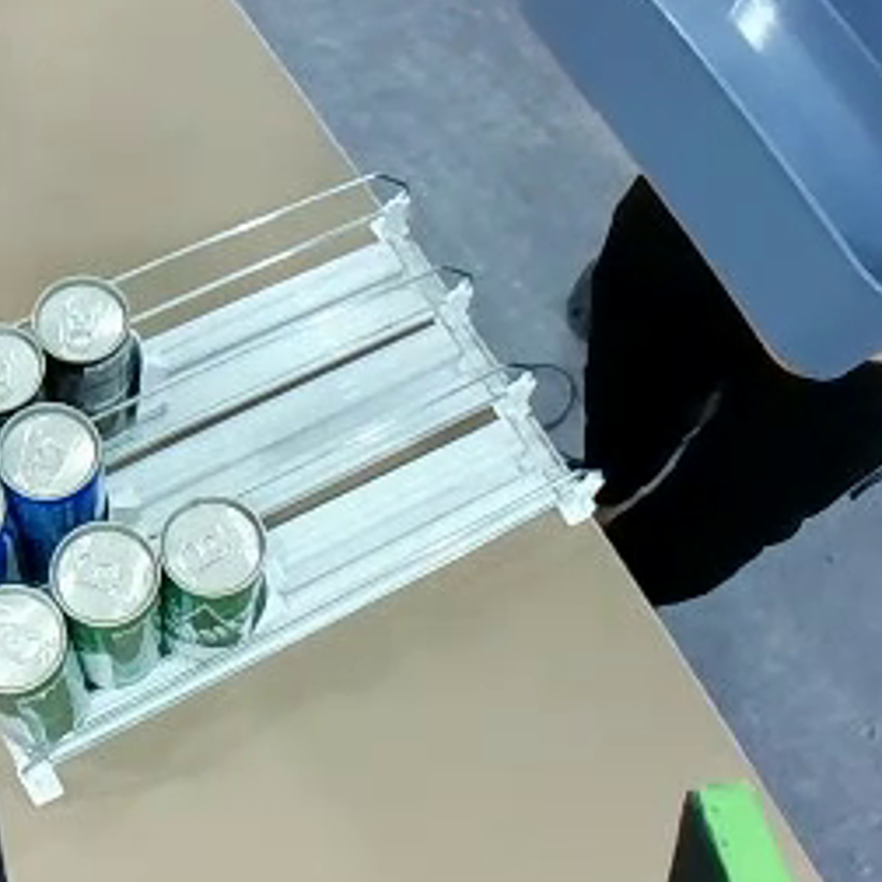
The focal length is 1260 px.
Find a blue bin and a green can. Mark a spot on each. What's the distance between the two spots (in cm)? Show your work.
Blue bin: pixel (824, 96), depth ≈ 64.1 cm
Green can: pixel (211, 547), depth ≈ 59.3 cm
Offset in the image plane ≈ 41.2 cm
Depth offset = 64.1 - 59.3 = 4.8 cm
Total distance = √(offset in the image plane² + depth offset²) = √(41.2² + 4.8²) = 41.5 cm
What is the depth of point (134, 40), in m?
0.89
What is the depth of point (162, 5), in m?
0.91
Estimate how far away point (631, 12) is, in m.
0.55
